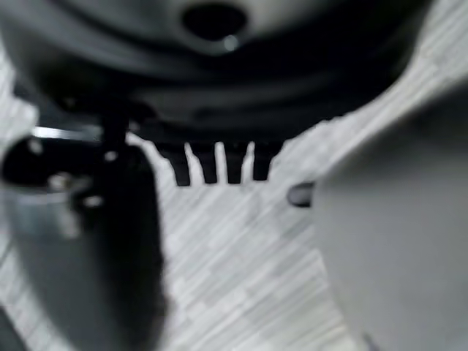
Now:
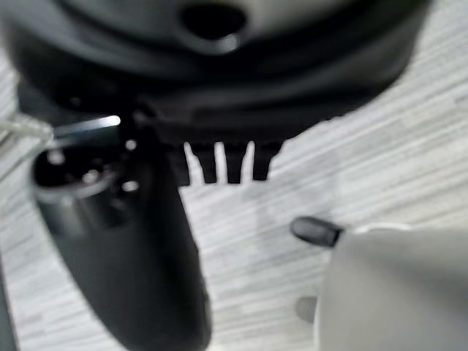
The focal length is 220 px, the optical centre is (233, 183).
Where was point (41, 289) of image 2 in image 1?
out of view
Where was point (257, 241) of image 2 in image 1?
[263, 227]
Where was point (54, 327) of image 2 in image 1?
out of view
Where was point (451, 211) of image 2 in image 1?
hidden
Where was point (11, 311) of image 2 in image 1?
out of view
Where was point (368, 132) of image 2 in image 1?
hidden
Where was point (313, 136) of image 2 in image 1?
hidden
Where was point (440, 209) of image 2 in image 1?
hidden
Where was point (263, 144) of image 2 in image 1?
on the gripper
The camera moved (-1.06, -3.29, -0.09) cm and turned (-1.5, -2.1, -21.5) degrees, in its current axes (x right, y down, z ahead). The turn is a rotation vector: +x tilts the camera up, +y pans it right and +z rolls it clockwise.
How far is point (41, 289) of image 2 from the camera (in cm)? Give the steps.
Same point in image 1: out of view, so can't triangulate
Depth ≈ 100.2 cm
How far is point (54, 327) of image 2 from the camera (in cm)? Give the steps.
Same point in image 1: out of view, so can't triangulate
Depth ≈ 95.5 cm
